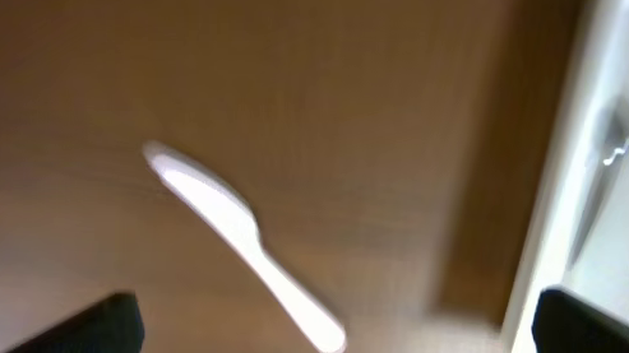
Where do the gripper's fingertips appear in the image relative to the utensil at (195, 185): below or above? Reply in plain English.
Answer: In the image, the gripper's fingertips are below the utensil at (195, 185).
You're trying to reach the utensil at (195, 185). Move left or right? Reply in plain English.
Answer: Relative to the gripper, the utensil at (195, 185) is on the left.
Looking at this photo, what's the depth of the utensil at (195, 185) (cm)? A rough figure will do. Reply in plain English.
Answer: The utensil at (195, 185) has a depth from the camera of 29 cm.
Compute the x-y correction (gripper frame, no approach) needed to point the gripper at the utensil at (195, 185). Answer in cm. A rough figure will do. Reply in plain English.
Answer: Aligning the claw with the utensil at (195, 185) in the gripper frame takes 10 cm left and 7 cm down.
